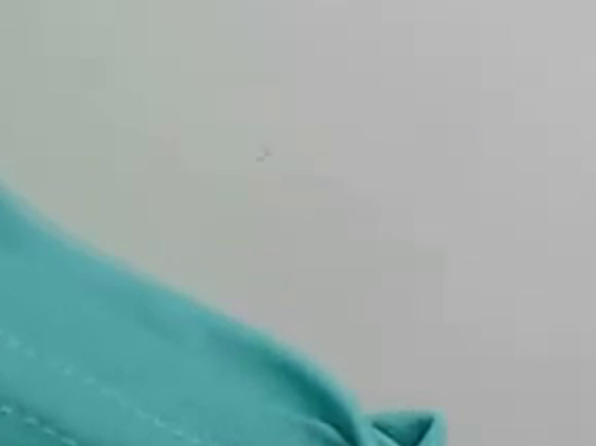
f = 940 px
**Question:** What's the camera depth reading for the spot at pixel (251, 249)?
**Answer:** 39.4 centimeters

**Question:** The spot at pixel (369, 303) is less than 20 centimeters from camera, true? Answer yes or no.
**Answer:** no

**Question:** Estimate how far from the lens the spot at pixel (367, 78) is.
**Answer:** 36.8 centimeters

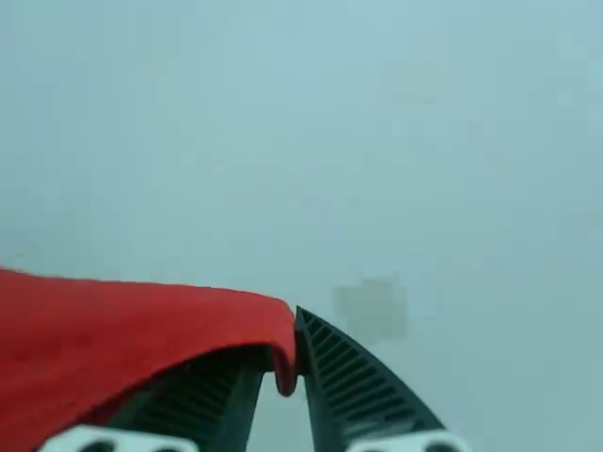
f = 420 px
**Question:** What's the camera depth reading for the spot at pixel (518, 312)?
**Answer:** 39.8 centimeters

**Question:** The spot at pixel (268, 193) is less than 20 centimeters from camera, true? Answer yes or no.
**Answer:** no

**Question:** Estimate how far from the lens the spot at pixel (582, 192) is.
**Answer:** 39.3 centimeters

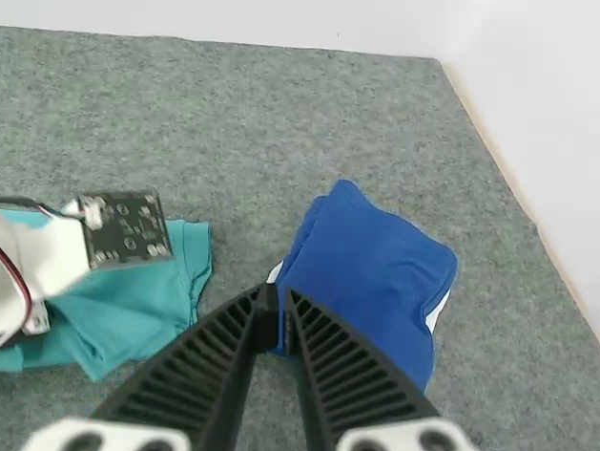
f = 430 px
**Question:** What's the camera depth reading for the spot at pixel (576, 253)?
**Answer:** 48.6 centimeters

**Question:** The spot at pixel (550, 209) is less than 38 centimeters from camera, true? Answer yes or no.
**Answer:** no

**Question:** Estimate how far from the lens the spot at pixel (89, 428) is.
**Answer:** 7.3 centimeters

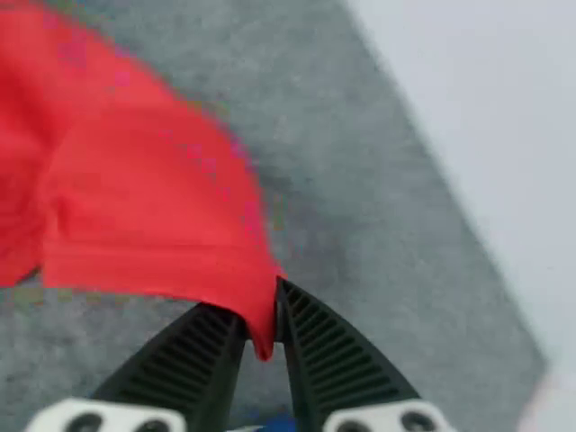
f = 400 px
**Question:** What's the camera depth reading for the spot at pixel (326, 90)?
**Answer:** 32.4 centimeters

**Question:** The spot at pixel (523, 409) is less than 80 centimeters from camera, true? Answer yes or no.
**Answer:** yes

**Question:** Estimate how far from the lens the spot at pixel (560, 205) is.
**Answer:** 34.9 centimeters

